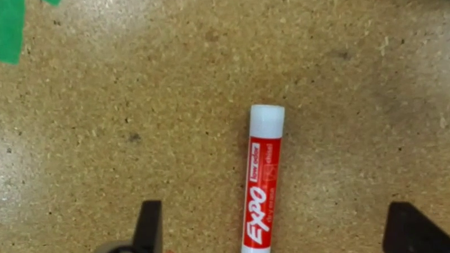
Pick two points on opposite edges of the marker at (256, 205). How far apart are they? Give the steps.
True size ≈ 1.6 cm
Opposite edges: (246, 205), (274, 207)
Size in the image = √((274 - 246)² + (207 - 205)²) = 28 px
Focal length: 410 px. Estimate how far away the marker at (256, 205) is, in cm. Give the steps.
Depth = focal length · true size / size in the image = 410 · 1.6 / 28 = 23.4 cm
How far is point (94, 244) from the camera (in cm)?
25.1
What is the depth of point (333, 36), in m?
0.231
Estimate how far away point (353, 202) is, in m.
0.257
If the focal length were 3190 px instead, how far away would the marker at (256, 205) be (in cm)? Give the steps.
Depth = focal length · true size / size in the image = 3190 · 1.6 / 28 = 182.3 cm
